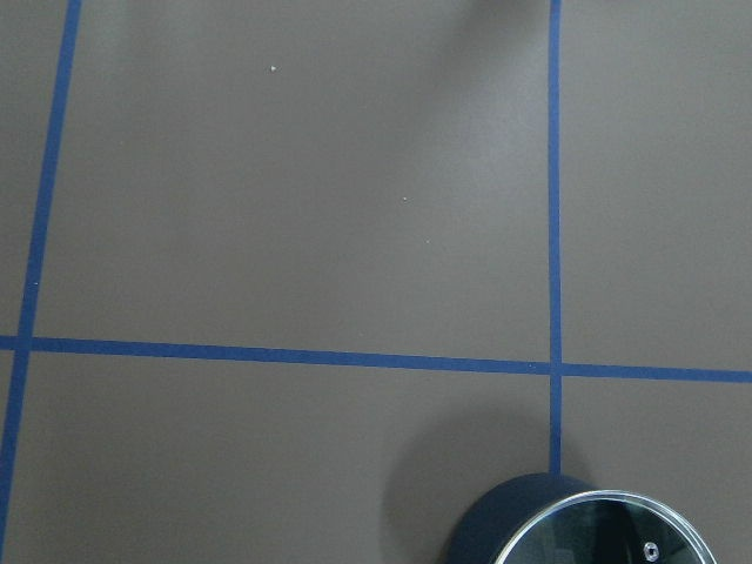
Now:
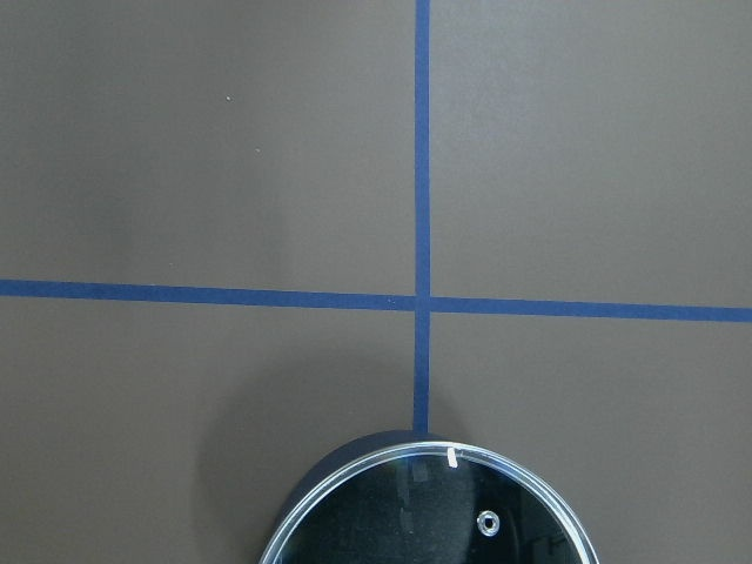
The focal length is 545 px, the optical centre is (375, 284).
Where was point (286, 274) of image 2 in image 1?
[450, 343]
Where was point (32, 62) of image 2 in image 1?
[248, 166]
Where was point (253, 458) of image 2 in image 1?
[427, 494]
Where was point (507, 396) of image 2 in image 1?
[620, 444]
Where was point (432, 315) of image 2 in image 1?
[563, 378]
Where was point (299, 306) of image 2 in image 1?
[460, 370]
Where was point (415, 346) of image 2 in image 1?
[550, 403]
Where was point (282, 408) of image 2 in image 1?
[449, 453]
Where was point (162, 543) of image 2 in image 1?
[358, 563]
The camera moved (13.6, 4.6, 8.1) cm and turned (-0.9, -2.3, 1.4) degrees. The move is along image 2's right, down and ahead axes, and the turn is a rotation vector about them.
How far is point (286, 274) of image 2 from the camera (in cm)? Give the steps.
In image 1: (450, 343)
Lens distortion: small
With the camera's turn undone = (450, 343) rotated by (0.9, 2.3, -1.4) degrees = (474, 333)
Parallax in x = 474 - 286 = 188 px
Pixels from centre = 474 - 375 = 99 px
Depth = (focal length · move right - pixels from centre · move ahead) / parallax = (545 · 13.6 - 99 · 8.1) / 188 = (7412 - 801.9) / 188 = 6610.1 / 188 = 35.2 cm
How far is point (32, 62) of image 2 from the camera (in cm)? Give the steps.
In image 1: (248, 166)
Lens distortion: small
With the camera's turn undone = (248, 166) rotated by (0.9, 2.3, -1.4) degrees = (268, 161)
Parallax in x = 268 - 32 = 236 px
Pixels from centre = 268 - 375 = -107 px
Depth = (focal length · move right - pixels from centre · move ahead) / parallax = (545 · 13.6 - (-107) · 8.1) / 236 = (7412 - (-866.7)) / 236 = 8278.7 / 236 = 35.1 cm
